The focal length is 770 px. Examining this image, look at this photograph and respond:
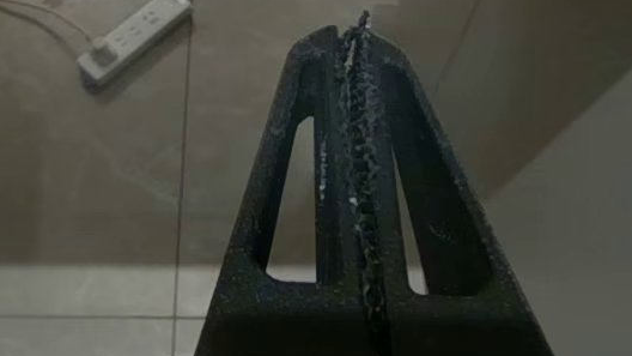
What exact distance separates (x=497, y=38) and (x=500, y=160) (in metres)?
0.120

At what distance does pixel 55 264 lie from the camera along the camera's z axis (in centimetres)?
110.7

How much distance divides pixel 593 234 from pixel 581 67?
12.3 centimetres

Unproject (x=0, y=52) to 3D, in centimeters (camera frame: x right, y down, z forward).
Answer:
(-52.3, -20.9, 123.4)

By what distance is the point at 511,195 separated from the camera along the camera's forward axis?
735mm

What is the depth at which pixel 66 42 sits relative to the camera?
49.42 inches

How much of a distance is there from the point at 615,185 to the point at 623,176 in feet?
0.033

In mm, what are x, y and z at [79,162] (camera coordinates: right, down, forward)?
(-364, -26, 1172)

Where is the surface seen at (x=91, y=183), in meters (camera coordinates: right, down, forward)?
(-0.341, 0.006, 1.160)

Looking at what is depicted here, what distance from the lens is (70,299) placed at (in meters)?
1.090

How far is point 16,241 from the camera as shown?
1.114m

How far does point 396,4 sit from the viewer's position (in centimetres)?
130.4

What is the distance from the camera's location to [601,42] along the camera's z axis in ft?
1.804

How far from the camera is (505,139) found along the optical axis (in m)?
0.748

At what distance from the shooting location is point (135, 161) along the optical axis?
1.182 metres
